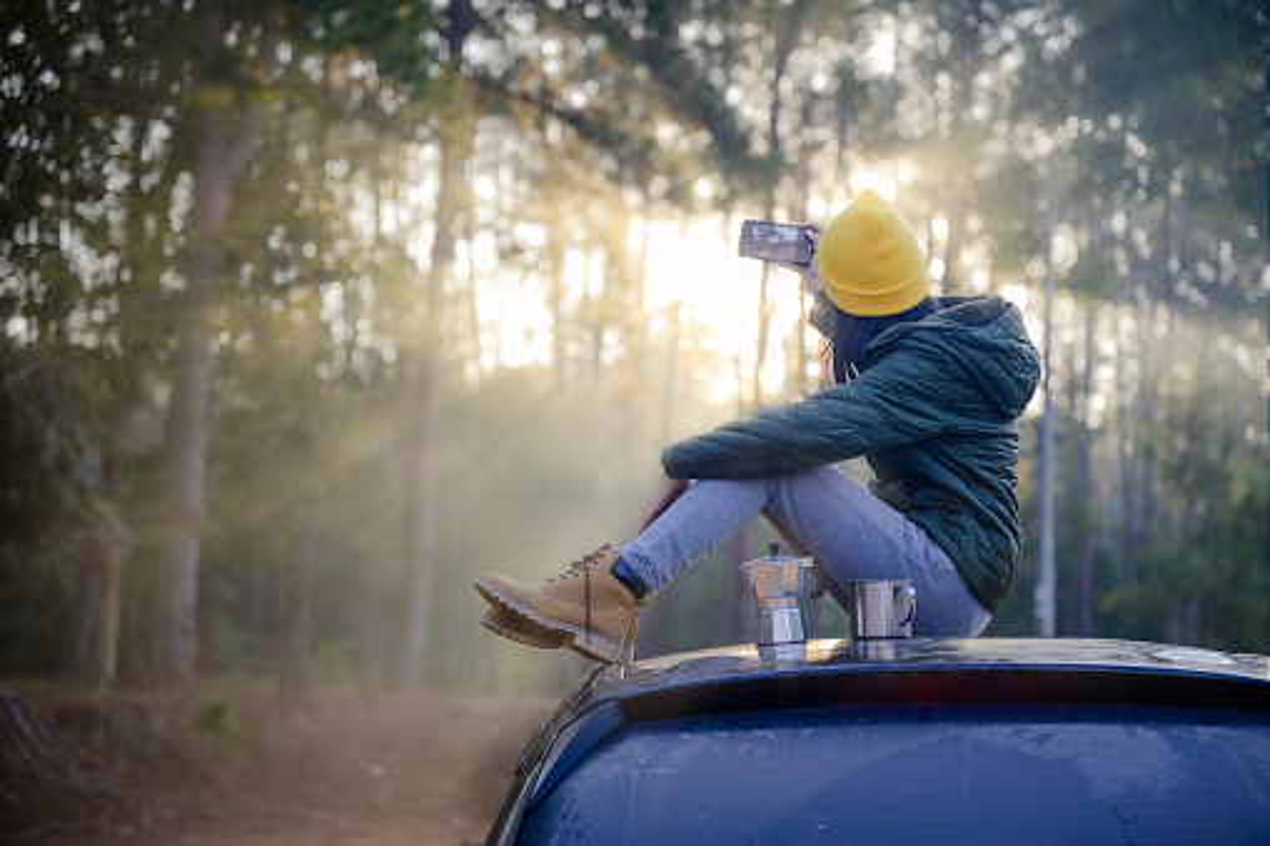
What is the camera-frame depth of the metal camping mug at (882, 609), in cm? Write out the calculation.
Edges: (849, 609), (916, 609)
Physical size across the view ~ 13.3 cm
Apparent size = 916 - 849 = 67 px
Focal length ~ 1400 px
Distance from the camera = focal length * physical size / apparent size = 1400 * 13.3 / 67 = 277.9 cm
